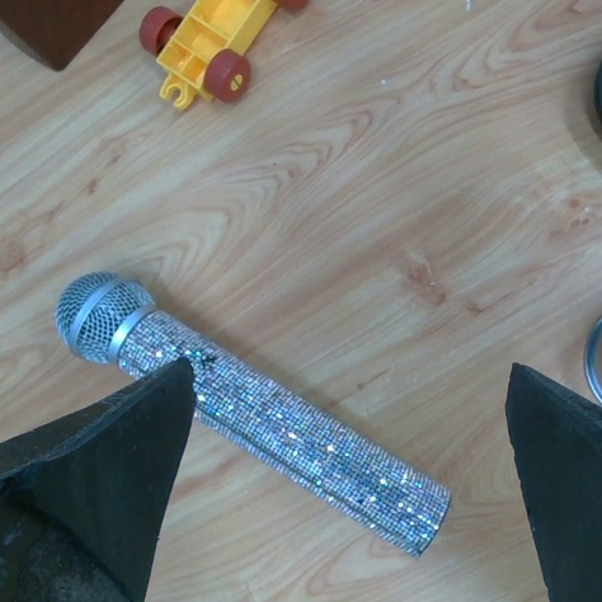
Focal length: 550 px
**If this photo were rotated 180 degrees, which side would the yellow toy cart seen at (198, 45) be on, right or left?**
Right.

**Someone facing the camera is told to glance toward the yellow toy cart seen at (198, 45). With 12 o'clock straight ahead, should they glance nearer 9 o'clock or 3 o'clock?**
3 o'clock.

